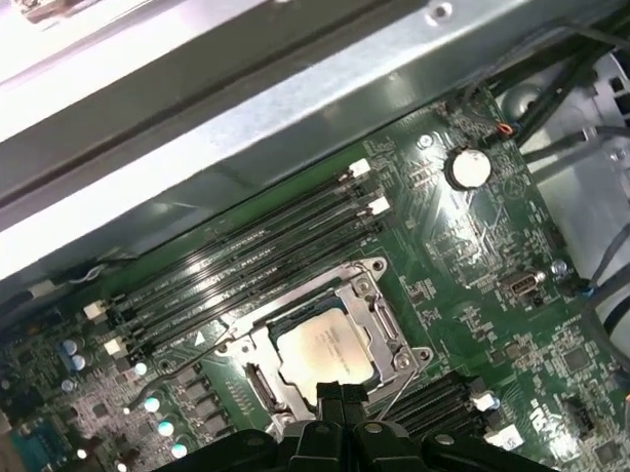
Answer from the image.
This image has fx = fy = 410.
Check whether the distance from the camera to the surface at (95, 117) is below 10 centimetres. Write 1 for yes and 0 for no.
1
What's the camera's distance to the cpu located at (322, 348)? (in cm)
Around 21.3 centimetres.
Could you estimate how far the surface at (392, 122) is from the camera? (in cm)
Around 21.6 centimetres.
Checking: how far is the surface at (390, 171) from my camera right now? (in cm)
Around 21.8 centimetres.
